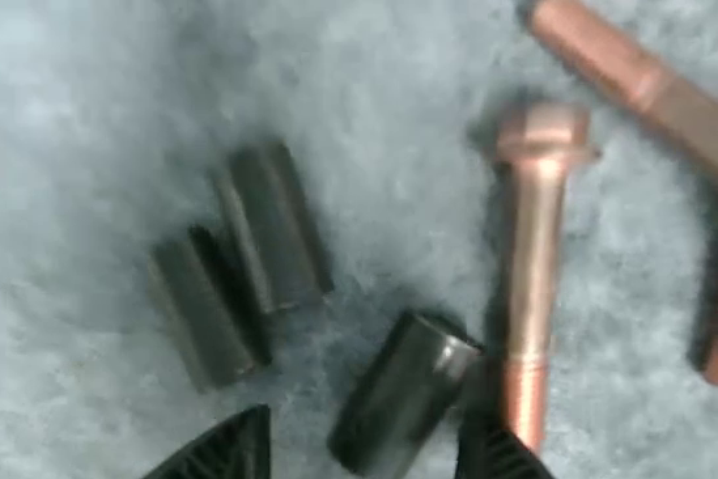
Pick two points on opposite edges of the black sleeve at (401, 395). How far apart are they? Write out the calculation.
True size ~ 1.8 cm
Edge pixels: (365, 371), (440, 421)
Size in pixels = sqrt((440 - 365)**2 + (421 - 371)**2) = 90 px
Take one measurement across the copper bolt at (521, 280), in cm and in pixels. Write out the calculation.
True size ~ 5.5 cm
Edge pixels: (501, 395), (553, 102)
Size in pixels = sqrt((553 - 501)**2 + (395 - 102)**2) = 298 px
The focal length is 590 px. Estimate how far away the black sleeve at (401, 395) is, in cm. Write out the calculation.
Distance = focal length * true size / size in pixels = 590 * 1.8 / 90 = 11.8 cm
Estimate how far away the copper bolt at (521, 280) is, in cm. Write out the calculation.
Distance = focal length * true size / size in pixels = 590 * 5.5 / 298 = 10.9 cm
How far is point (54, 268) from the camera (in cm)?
14.8
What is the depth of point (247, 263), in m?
0.120
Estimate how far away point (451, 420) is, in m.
0.125
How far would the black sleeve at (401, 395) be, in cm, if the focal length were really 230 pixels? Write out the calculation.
Distance = focal length * true size / size in pixels = 230 * 1.8 / 90 = 4.6 cm
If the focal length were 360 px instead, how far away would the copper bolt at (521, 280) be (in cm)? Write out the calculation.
Distance = focal length * true size / size in pixels = 360 * 5.5 / 298 = 6.6 cm
